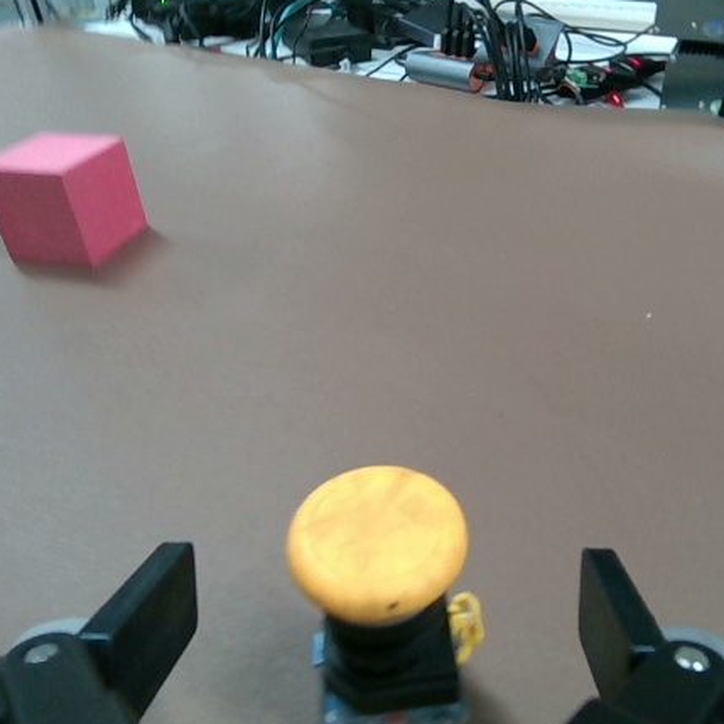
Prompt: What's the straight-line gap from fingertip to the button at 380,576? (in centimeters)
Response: 3.9 cm

